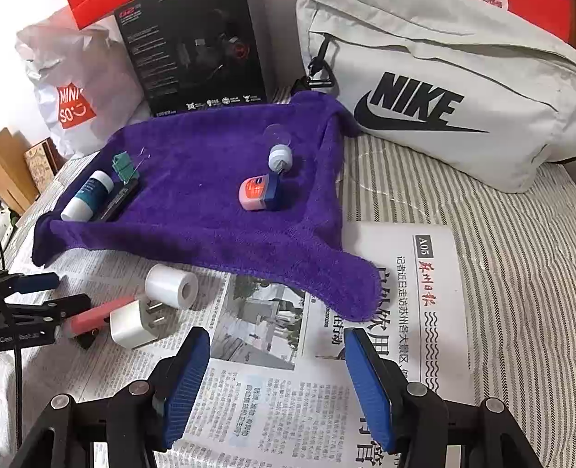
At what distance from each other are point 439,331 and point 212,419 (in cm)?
15.8

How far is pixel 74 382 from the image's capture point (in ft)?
0.524

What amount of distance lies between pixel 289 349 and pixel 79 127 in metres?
0.484

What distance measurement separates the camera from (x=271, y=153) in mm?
271

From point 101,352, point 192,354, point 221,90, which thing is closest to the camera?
point 192,354

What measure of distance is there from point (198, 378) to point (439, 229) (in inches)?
7.99

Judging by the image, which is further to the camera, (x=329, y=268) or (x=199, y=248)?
(x=199, y=248)

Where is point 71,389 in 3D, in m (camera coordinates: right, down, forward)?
(-0.181, 0.124, 0.155)

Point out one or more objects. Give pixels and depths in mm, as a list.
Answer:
- white shopping bag [74,86]: 295 mm
- white Nike bag [446,101]: 214 mm
- black headset box [193,41]: 326 mm

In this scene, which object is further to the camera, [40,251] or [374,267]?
[40,251]

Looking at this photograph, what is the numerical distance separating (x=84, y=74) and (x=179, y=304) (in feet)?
1.288

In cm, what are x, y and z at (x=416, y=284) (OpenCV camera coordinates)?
(9.2, 3.4, 18.4)

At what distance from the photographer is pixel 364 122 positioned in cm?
29.6

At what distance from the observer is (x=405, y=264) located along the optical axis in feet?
0.640

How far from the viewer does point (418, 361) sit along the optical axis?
0.497 ft

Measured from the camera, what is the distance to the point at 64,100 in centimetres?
32.3

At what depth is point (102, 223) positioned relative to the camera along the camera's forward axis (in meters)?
0.225

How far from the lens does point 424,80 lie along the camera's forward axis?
217 mm
